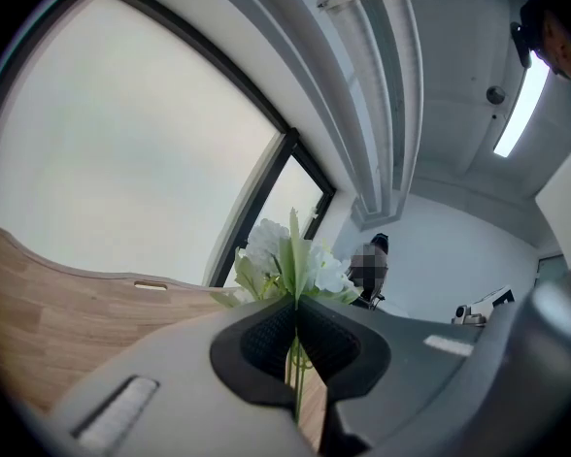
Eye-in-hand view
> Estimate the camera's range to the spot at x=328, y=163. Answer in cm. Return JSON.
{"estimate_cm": 117.1}
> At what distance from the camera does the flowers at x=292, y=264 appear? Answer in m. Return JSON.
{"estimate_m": 0.102}
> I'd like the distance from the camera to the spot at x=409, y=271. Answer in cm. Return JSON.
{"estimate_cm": 171.5}
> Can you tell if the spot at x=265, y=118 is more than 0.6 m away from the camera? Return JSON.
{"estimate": true}
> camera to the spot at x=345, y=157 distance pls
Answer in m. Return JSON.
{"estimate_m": 1.059}
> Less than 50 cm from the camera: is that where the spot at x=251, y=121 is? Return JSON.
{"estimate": false}
